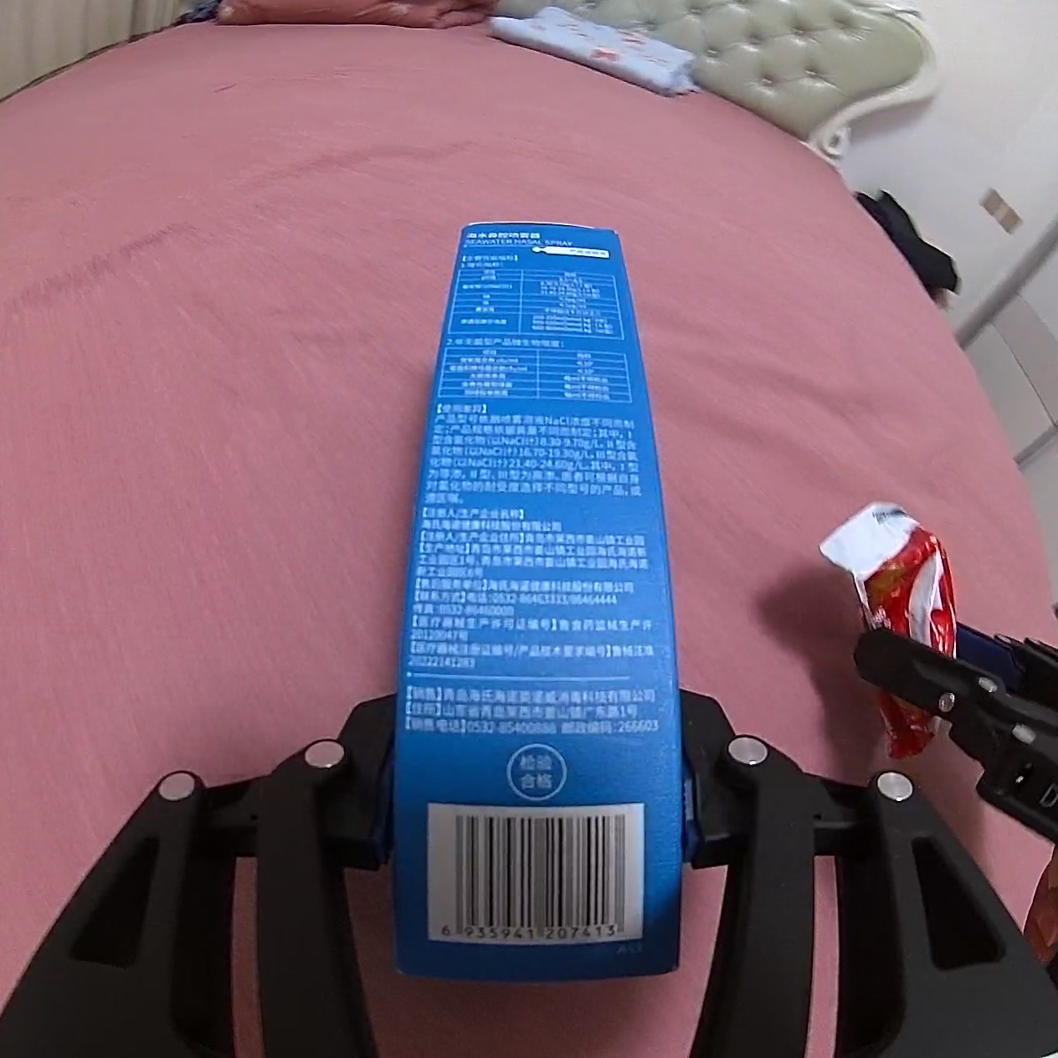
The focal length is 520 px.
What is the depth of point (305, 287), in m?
0.173
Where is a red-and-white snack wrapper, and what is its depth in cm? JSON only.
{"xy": [898, 568], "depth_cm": 14.2}
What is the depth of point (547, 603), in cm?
8.0
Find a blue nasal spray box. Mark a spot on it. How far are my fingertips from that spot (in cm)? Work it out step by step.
Where the fingertips would meet: at (534, 663), depth ≈ 13.1 cm
Blue nasal spray box: at (540, 711), depth ≈ 7.3 cm
Ahead = object depth - fingertip depth = 7.3 - 13.1 = -5.8 cm
Right of the fingertips ≈ 0.1 cm
Down from the fingertips ≈ -0.8 cm
Distance = √(ahead² + right² + down²) = √((-5.8)² + 0.1² + (-0.8)²) = 5.9 cm
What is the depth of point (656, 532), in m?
0.087
